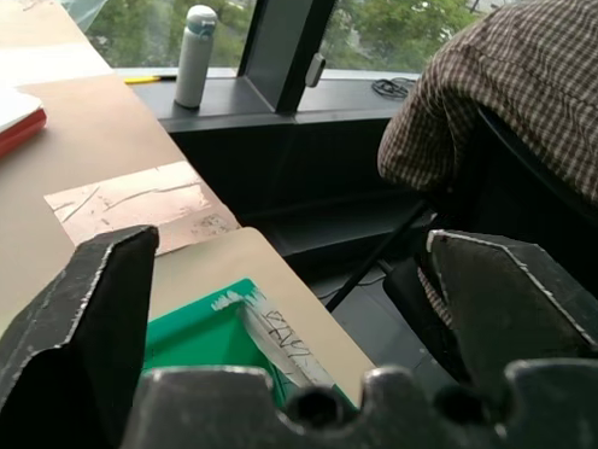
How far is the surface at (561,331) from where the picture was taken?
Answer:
66 mm
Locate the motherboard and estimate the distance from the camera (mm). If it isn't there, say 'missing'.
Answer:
missing
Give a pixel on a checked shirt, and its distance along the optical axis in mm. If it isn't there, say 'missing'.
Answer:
(532,76), 641 mm
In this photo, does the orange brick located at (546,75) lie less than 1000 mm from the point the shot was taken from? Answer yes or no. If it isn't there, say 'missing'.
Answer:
missing
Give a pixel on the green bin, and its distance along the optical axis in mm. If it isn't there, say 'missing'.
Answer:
(207,330), 227 mm
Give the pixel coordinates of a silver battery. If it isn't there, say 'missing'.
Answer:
missing
